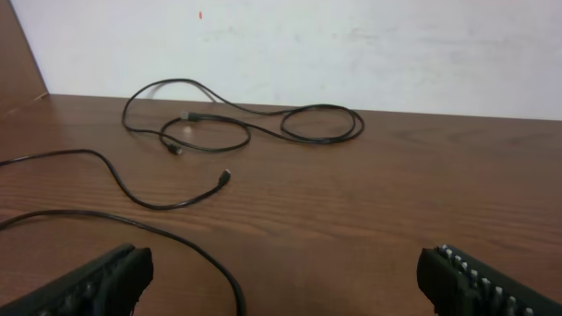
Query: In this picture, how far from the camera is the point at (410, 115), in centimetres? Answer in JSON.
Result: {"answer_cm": 59}
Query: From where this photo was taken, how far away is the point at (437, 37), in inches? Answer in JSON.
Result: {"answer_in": 21}
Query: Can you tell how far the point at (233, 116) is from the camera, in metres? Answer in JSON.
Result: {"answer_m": 0.57}
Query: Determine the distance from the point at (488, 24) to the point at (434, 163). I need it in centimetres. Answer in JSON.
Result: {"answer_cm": 28}
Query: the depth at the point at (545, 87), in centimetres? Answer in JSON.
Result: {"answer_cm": 55}
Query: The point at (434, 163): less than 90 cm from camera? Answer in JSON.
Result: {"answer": true}
